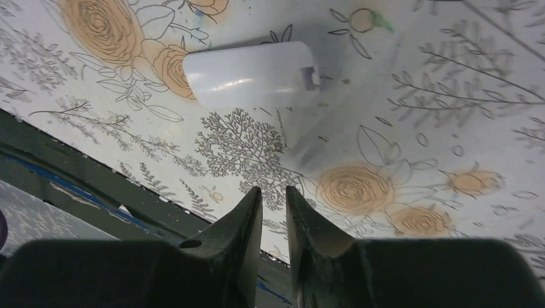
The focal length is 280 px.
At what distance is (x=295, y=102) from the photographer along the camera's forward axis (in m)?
0.122

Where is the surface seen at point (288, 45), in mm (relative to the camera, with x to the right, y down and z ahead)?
(5, -43, 107)

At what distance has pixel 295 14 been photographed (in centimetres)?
9.9

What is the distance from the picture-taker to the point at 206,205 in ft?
0.667

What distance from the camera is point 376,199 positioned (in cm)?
15.1

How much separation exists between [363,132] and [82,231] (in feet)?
1.081

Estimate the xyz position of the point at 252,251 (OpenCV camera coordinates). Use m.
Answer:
(-0.008, 0.034, 0.101)

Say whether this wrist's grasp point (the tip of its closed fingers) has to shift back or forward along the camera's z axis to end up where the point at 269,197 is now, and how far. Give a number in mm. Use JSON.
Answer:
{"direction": "forward", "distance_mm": 27}

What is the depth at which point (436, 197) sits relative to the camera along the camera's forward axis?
0.138 metres

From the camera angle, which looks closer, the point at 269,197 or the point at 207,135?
the point at 207,135

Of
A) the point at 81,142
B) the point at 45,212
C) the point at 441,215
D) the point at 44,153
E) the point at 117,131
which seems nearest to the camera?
the point at 441,215

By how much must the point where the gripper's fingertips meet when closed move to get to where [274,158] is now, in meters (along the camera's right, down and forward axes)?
(0.001, -0.017, 0.002)

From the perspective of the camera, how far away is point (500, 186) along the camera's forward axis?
12.4 cm

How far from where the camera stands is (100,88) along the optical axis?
151mm

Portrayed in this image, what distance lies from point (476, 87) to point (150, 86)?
142mm

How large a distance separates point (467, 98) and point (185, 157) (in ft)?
0.481

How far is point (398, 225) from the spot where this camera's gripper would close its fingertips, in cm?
7.6

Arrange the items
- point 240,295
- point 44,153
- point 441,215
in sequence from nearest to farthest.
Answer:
1. point 240,295
2. point 441,215
3. point 44,153

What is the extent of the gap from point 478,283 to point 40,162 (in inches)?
11.59

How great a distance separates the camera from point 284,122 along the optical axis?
13.3 centimetres

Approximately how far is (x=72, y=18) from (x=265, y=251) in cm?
19.3

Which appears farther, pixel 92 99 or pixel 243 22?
pixel 92 99

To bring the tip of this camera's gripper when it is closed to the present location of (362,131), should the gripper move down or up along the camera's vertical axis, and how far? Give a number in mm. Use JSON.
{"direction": "up", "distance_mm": 30}

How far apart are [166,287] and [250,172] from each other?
0.130 m

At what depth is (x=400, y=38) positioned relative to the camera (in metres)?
0.095

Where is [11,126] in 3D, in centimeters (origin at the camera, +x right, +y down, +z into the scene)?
(-19.5, -2.2, 20.3)
